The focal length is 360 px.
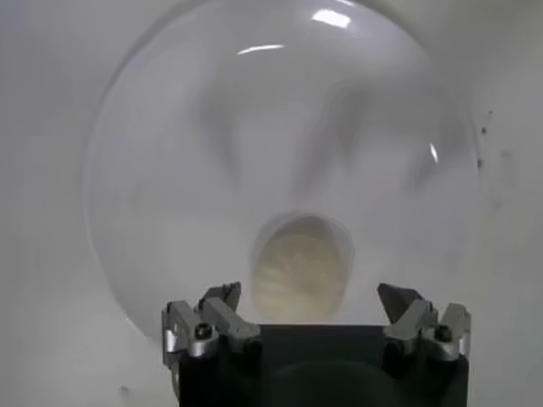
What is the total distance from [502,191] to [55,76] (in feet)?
1.299

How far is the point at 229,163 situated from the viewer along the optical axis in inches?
11.95

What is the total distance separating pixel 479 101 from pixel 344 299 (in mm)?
215

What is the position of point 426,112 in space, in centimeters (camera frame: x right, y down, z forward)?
(13.5, -7.9, 30.7)

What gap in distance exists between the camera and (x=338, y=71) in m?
0.299

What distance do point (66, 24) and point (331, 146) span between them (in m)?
0.230

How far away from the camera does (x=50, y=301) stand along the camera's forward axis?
31.1 cm

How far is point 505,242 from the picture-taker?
1.078ft

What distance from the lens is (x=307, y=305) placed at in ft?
1.025

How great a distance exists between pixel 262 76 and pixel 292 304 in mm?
192

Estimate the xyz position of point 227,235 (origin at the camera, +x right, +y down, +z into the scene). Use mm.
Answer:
(-37, 27, 310)

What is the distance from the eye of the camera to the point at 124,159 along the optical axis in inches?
11.47

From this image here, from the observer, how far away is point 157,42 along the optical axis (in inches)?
11.51

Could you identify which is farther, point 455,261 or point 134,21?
point 455,261

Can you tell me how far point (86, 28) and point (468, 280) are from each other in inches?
15.49

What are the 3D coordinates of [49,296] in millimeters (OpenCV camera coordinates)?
(-184, 78, 310)

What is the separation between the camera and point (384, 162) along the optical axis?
0.312m

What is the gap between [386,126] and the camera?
0.308 metres

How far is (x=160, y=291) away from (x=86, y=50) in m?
0.202

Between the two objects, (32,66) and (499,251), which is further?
(499,251)
